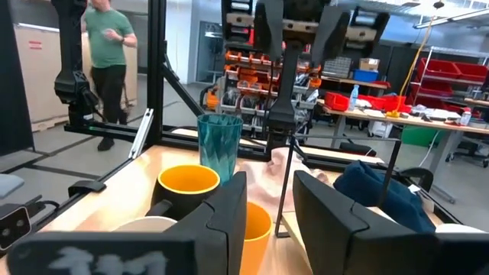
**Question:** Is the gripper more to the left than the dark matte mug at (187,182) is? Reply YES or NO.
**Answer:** NO

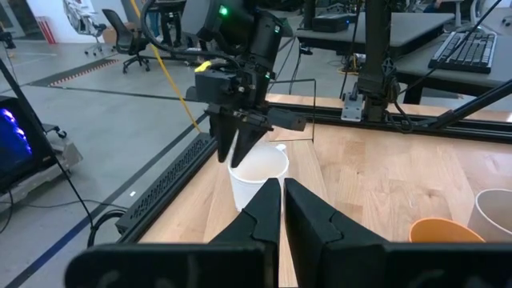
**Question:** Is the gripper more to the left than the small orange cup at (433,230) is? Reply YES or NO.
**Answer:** YES

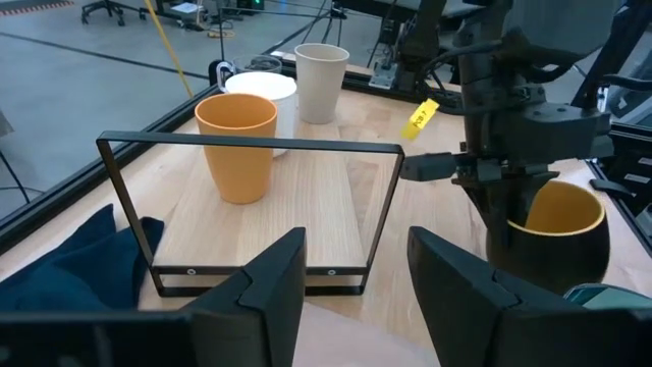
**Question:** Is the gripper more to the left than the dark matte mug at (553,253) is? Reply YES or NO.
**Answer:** YES

